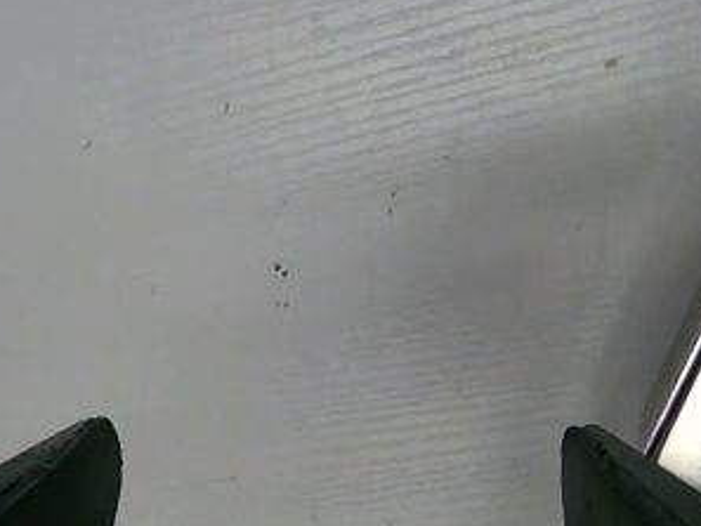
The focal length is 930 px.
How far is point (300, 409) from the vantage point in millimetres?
290

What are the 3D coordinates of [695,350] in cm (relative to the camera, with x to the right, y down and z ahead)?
(10.1, 2.6, 26.8)

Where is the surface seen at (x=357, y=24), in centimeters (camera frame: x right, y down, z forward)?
(0.2, -6.7, 27.0)

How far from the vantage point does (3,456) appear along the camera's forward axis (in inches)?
12.14

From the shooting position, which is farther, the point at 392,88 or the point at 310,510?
the point at 310,510

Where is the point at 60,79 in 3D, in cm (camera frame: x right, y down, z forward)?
(-8.7, -5.5, 28.6)

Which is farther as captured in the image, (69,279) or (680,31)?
(69,279)

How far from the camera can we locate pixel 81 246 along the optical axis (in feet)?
0.961

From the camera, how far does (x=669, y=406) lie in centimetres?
27.1

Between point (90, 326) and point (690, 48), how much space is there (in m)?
0.197

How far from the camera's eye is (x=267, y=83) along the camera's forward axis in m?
0.276

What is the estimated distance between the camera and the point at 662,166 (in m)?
0.262

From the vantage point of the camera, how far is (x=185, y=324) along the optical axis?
0.292 metres

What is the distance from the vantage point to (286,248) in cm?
28.3

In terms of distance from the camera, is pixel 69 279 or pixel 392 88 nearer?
pixel 392 88

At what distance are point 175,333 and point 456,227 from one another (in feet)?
0.308

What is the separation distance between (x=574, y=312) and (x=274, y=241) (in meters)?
0.092

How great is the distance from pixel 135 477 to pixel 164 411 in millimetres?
26

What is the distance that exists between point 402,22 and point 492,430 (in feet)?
0.404

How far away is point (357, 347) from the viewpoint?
0.284 m

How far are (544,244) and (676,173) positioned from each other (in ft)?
0.136
